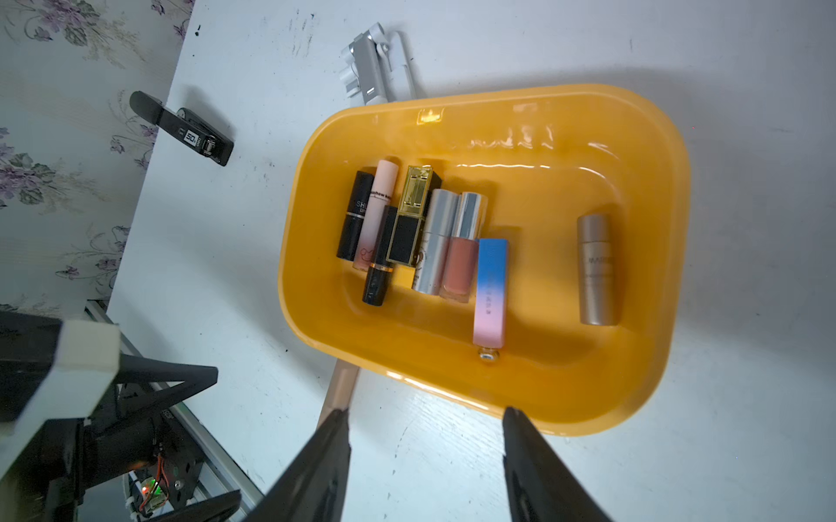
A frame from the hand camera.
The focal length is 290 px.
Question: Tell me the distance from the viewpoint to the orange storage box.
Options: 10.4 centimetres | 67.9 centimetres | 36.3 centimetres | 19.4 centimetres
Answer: 19.4 centimetres

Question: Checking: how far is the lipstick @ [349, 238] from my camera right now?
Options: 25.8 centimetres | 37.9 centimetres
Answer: 25.8 centimetres

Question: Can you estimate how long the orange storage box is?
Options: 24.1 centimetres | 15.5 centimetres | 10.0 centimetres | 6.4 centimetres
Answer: 24.1 centimetres

